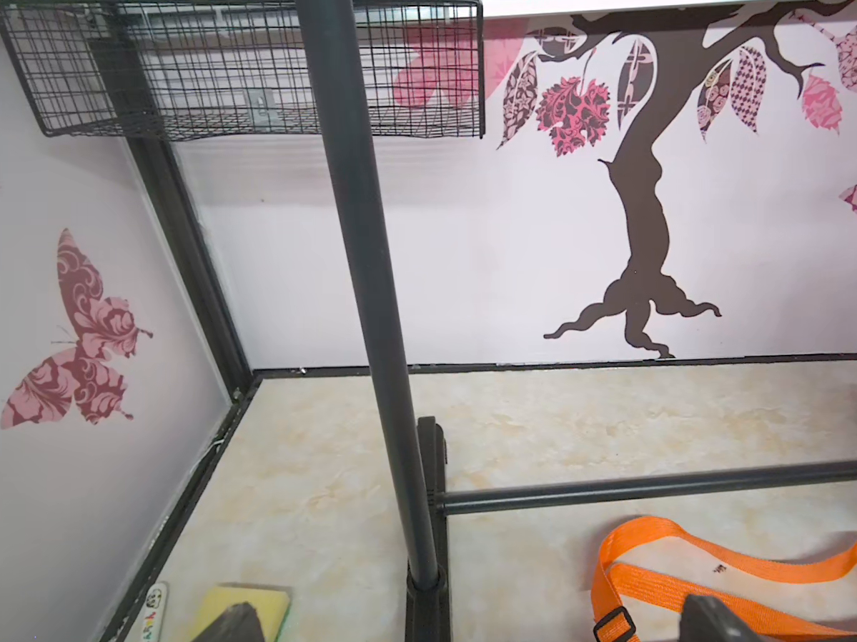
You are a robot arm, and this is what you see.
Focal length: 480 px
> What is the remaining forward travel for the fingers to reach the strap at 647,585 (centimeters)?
Something like 22.7 centimeters.
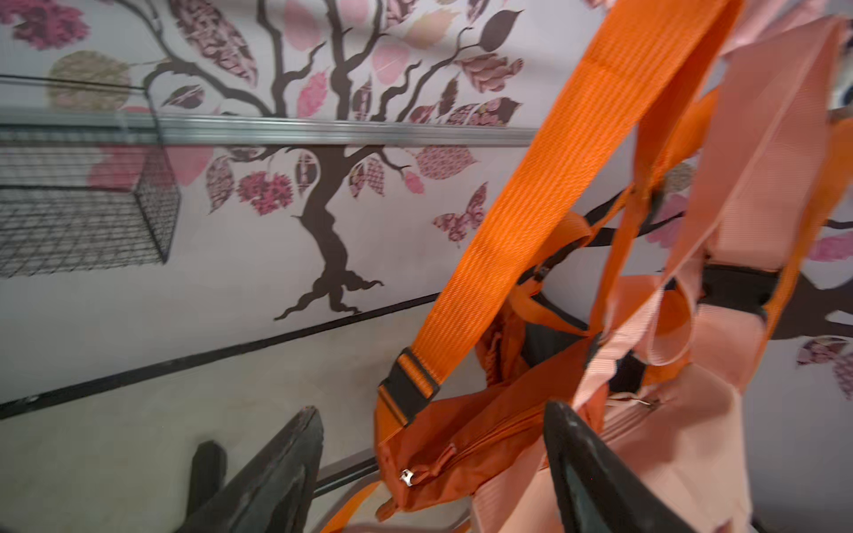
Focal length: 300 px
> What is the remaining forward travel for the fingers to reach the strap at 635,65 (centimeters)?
Something like 9.7 centimeters.
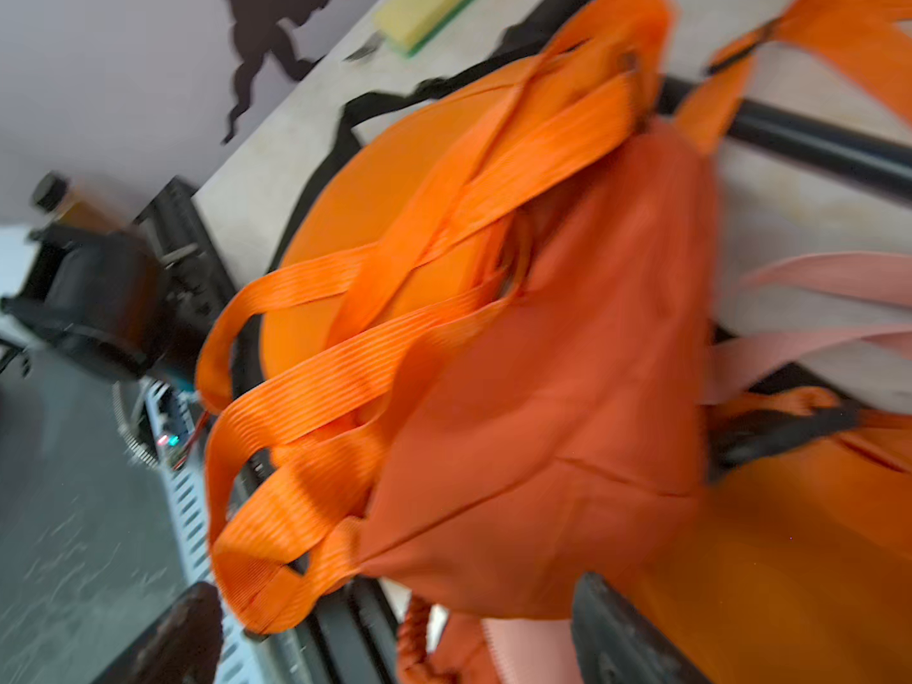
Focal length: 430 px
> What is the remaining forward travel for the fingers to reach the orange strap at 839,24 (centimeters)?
Something like 24.1 centimeters.
